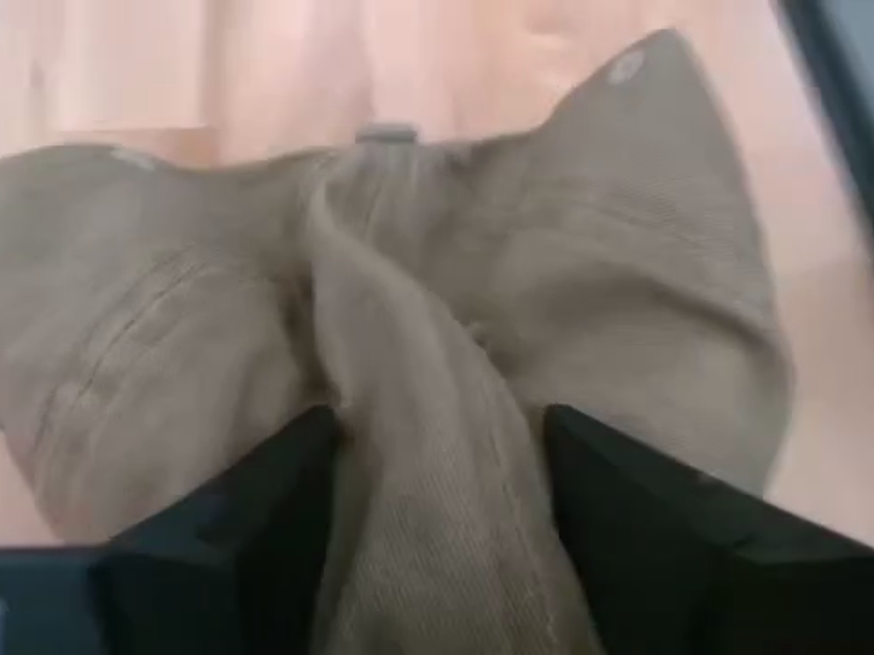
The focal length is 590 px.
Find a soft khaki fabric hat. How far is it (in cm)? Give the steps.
Location: (284, 299)
Endpoints: (17, 457), (774, 315)
Apparent size = sqrt((774 - 17)**2 + (457 - 315)**2) = 770 px
True size ~ 14.1 cm
Depth = focal length * true size / apparent size = 590 * 14.1 / 770 = 10.8 cm
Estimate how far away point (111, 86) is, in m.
0.157
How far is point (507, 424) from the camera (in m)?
0.097
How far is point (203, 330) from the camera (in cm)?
10.4
